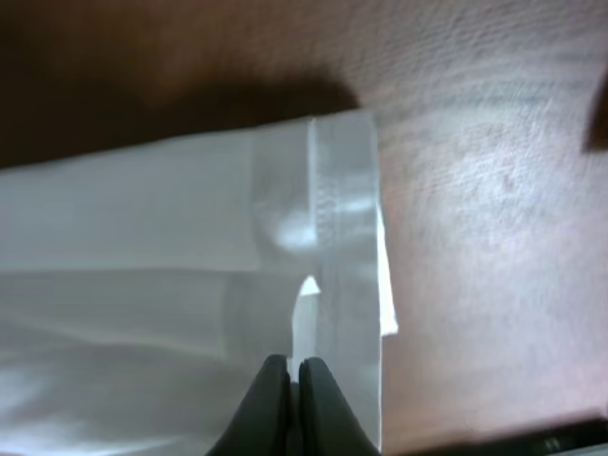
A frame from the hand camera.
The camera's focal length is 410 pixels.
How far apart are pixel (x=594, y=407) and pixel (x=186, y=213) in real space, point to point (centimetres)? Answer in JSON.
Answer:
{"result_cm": 35.9}
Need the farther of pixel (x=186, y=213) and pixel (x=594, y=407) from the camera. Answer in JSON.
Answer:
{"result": "pixel (x=594, y=407)"}
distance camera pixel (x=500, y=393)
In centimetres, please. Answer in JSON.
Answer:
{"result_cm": 30.4}
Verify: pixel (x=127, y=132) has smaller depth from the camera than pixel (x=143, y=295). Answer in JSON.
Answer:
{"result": true}
